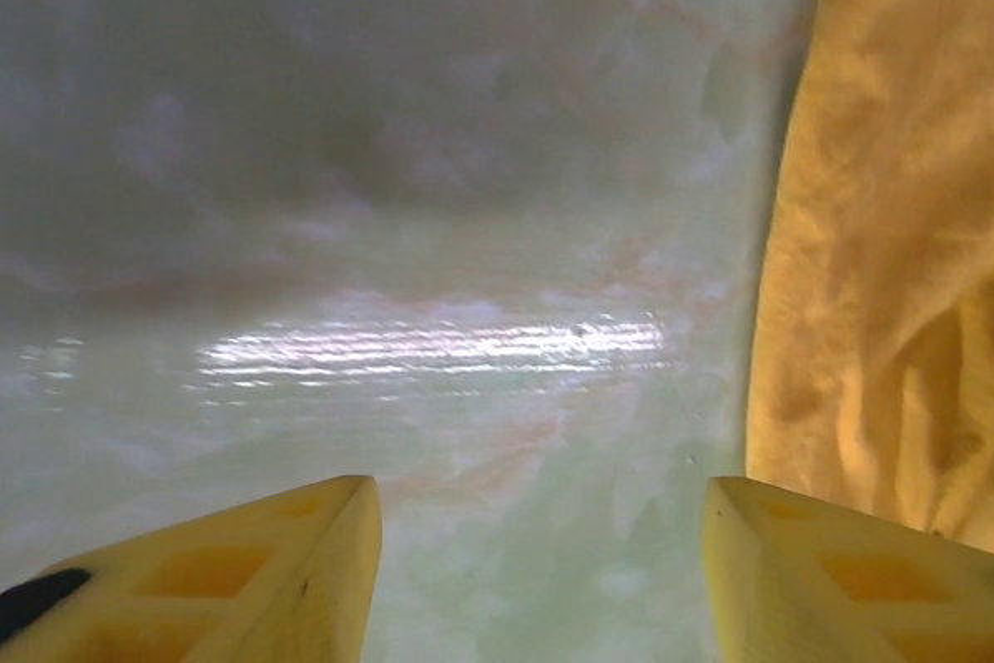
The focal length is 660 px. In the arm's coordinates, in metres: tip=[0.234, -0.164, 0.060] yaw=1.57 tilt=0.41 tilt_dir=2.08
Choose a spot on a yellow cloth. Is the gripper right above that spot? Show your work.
Yellow cloth: pixel (906, 379)
Going straight down, the gripper lands at: (460, 339)
Offset right in the picture ~ 0.127 m
Offset up in the picture ~ -0.030 m
Picture right, in the arm's axes = (cos(yaw), sin(yaw)) = (cos(1.57), sin(1.57)) = (0.001, 1.000)
Picture up, in the arm's axes = (-sin(yaw), cos(yaw)) = (-1.000, 0.001)
Move = offset right * picture right + offset up * picture up = 0.127 * (0.001, 1.000) + (-0.030) * (-1.000, 0.001) = (0.030, 0.127) m
Target = tip + move = (0.234, -0.164) + (0.030, 0.127) = (0.264, -0.037) m
Length of the move = sqrt(0.030**2 + 0.127**2) = 0.130 m
Lined up (within 0.02 m)? 0.130 >= 0.02, so no
